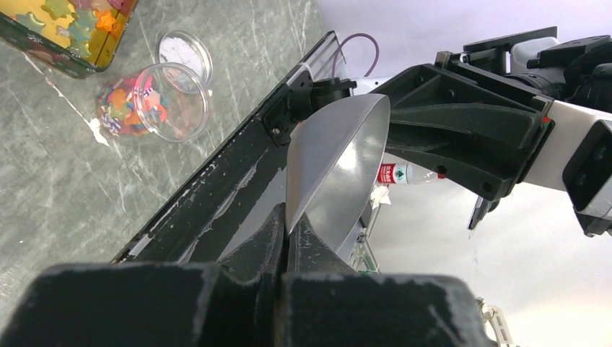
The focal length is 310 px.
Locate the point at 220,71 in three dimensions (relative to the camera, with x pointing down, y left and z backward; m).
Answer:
(-0.168, 0.137, -0.502)

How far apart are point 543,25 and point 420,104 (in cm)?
61.2

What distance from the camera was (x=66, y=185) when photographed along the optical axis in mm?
329

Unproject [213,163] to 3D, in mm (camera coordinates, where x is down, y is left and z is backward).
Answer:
(-18, 143, -488)

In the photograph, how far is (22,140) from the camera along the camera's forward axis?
11.77 inches

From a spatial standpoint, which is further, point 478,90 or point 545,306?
point 545,306

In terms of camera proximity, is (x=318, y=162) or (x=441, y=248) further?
(x=441, y=248)

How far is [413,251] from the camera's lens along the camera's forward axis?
146.6 centimetres

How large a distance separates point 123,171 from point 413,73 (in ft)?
1.124

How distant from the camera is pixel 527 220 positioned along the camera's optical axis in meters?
1.201

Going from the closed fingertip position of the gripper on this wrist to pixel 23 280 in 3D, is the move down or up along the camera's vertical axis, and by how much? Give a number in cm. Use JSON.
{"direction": "down", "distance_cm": 8.5}

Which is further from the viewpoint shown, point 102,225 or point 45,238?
point 102,225

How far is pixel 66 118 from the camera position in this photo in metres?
0.329

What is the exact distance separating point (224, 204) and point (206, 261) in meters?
0.092

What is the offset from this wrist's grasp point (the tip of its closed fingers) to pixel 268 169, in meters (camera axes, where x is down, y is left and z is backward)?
(-0.029, 0.064, -0.438)

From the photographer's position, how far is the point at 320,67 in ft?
2.478

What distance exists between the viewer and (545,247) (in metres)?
1.253

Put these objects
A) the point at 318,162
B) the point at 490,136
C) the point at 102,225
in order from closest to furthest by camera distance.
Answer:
the point at 318,162, the point at 490,136, the point at 102,225

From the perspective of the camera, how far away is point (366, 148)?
215mm

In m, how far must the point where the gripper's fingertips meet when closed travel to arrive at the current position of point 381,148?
0.097

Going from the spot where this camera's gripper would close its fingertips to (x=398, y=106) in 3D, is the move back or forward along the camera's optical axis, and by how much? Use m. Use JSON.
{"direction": "forward", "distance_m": 0.071}

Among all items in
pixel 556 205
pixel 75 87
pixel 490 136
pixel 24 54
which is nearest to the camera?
pixel 490 136

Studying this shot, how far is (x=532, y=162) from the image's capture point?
0.203m

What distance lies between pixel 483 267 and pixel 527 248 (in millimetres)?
215

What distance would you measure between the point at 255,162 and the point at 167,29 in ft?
0.806

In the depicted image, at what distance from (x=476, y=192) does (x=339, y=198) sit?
100 millimetres

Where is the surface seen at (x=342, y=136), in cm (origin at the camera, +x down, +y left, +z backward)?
(-1.8, -1.7, -14.0)
